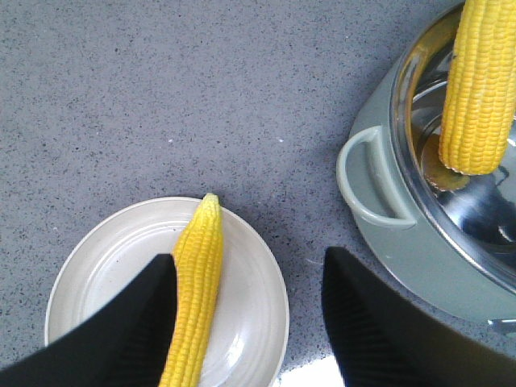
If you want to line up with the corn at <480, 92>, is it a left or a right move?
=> Right
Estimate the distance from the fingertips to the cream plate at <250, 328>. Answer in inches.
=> 9.8 in
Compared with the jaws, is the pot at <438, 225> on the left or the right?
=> Right
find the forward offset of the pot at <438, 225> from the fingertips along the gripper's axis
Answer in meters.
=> 0.116 m
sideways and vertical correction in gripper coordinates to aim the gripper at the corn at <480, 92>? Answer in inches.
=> Right: 6.6 in and up: 0.9 in
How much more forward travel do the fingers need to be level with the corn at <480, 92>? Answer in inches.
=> 7.2 in
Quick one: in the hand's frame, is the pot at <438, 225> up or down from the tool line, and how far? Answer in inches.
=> Down: 1.8 in
